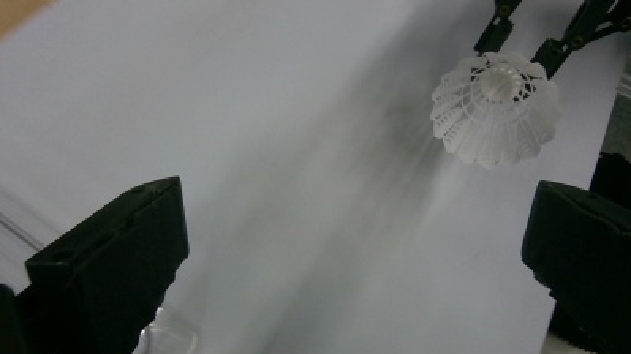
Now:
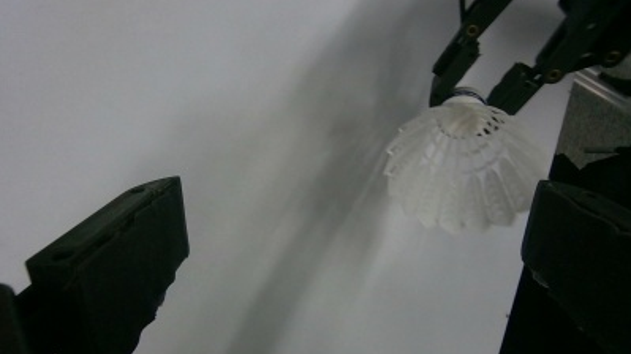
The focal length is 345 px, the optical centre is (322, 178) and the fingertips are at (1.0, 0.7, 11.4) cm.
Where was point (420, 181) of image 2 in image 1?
[462, 130]
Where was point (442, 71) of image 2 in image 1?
[481, 47]
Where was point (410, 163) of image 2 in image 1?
[453, 115]
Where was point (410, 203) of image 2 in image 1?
[453, 145]
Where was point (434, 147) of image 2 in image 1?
[477, 105]
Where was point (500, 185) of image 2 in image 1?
[529, 129]
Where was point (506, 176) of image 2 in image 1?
[534, 120]
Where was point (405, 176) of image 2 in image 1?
[449, 124]
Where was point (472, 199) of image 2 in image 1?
[505, 144]
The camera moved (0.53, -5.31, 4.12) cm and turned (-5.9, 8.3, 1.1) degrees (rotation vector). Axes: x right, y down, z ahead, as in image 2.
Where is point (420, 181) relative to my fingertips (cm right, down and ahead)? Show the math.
In image 1: (462, 130)
Lens distortion: small
With the camera's turn undone = (462, 130) rotated by (5.9, -8.3, -1.1) degrees = (408, 94)
Shift in y = 94 - 181 = -87 px
Pixels from centre = 94 - 178 = -84 px
Depth = (focal length * move down - pixels from centre * move ahead) / shift = (345 * (-5.31) - (-84) * 4.12) / (-87) = (-1831.95 - (-346.08)) / (-87) = -1485.87 / (-87) = 17.1 cm
Right of the camera = (x - centre x) * depth / focal length = (420 - 322) * 17.1 / 345 = 4.9 cm
Down from the camera = (y - centre y) * depth / focal length = (181 - 178) * 17.1 / 345 = 0.1 cm
From the fingertips = (right, down, depth) - fingertips = (4.9, 0.1, 17.1) - (1.0, 0.7, 11.4) = (3.9, -0.6, 5.7) cm
Would the fingertips close on that exact spot? no
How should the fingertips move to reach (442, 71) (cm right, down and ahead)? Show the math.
In image 1: (481, 47)
Lens distortion: small
With the camera's turn undone = (481, 47) rotated by (5.9, -8.3, -1.1) degrees = (427, 10)
Shift in y = 10 - 71 = -61 px
Pixels from centre = 10 - 178 = -168 px
Depth = (focal length * move down - pixels from centre * move ahead) / shift = (345 * (-5.31) - (-168) * 4.12) / (-61) = (-1831.95 - (-692.16)) / (-61) = -1139.79 / (-61) = 18.7 cm
Right of the camera = (x - centre x) * depth / focal length = (442 - 322) * 18.7 / 345 = 6.5 cm
Down from the camera = (y - centre y) * depth / focal length = (71 - 178) * 18.7 / 345 = -5.8 cm
From the fingertips = (right, down, depth) - fingertips = (6.5, -5.8, 18.7) - (1.0, 0.7, 11.4) = (5.5, -6.5, 7.3) cm
Would the fingertips close on that exact spot? no
